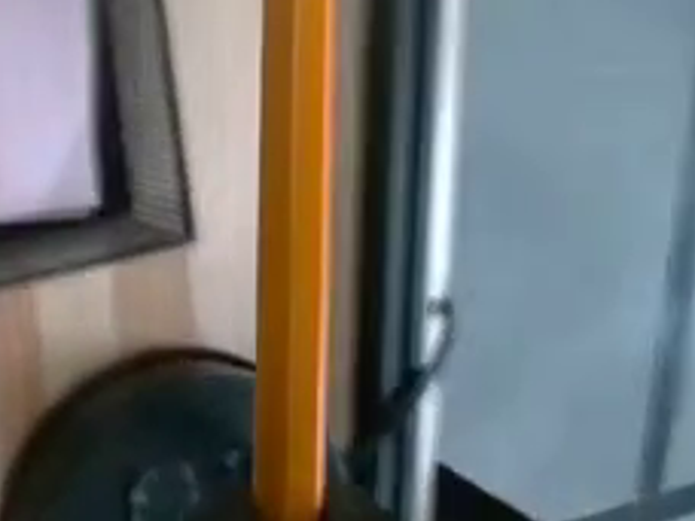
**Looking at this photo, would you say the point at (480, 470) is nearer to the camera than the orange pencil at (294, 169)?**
No.

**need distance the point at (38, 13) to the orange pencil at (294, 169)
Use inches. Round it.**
8in.

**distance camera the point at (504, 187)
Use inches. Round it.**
66in.

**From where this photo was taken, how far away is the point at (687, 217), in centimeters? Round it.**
199cm.

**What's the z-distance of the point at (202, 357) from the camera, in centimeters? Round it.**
35cm.

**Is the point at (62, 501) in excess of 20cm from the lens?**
Yes.

